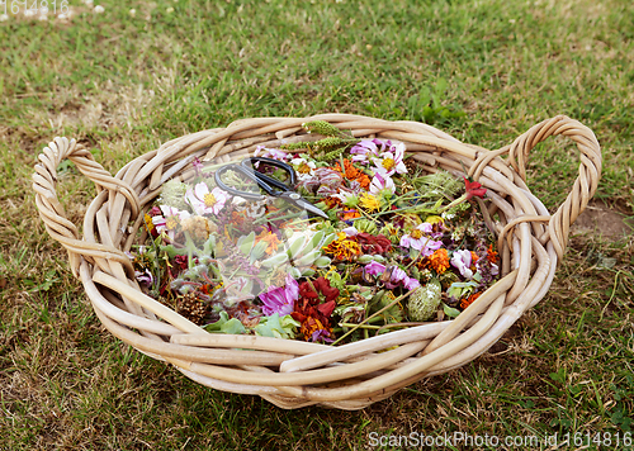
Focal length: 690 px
is the seed pod at (425, 302) further away than 1000 mm from cam
(a) Yes
(b) No
(b)
Camera-to-wicker basket range?
(a) 931 mm
(b) 660 mm
(b)
Which is the far one, the scissors or the basket handle at (582, 179)?
(a) the basket handle
(b) the scissors
(b)
